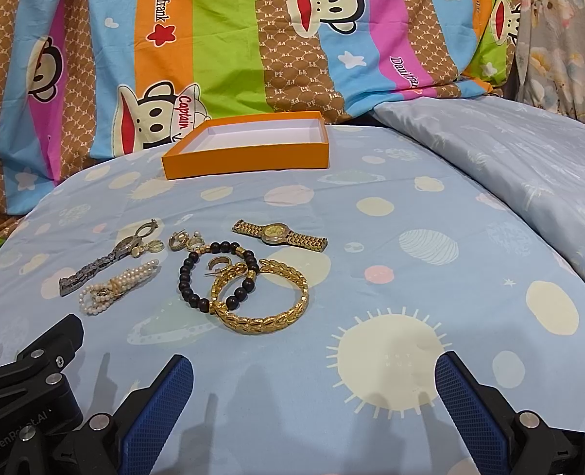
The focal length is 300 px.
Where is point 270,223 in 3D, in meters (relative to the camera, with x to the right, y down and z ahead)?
(-0.019, -0.012, 0.256)

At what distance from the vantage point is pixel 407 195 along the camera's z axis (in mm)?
290

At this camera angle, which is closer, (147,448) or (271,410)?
(147,448)

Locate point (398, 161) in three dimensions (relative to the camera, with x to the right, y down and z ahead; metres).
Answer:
(0.136, -0.103, 0.370)

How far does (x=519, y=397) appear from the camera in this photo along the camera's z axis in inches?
4.36

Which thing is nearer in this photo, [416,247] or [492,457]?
[492,457]

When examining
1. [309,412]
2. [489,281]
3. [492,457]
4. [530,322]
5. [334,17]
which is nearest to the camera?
[492,457]

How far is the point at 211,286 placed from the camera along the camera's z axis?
0.648ft

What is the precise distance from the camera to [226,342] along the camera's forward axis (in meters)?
0.160

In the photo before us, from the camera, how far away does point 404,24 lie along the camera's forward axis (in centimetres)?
61.8

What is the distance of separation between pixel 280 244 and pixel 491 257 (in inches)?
6.72

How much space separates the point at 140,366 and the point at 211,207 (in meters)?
0.174

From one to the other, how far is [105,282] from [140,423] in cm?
16.3

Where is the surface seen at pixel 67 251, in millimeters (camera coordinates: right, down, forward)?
(-239, 6, 255)

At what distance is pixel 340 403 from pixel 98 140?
676 mm

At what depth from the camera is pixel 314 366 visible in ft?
0.473

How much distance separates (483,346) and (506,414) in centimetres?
9.8

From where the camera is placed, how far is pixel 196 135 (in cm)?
45.8

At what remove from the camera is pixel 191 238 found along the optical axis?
0.790 ft

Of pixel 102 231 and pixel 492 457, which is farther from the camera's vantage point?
pixel 102 231

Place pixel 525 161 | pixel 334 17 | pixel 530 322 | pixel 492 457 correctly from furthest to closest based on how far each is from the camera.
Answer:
pixel 334 17 > pixel 525 161 > pixel 530 322 > pixel 492 457

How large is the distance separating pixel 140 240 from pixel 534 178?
1.365 feet

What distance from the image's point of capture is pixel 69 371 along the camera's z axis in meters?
0.141
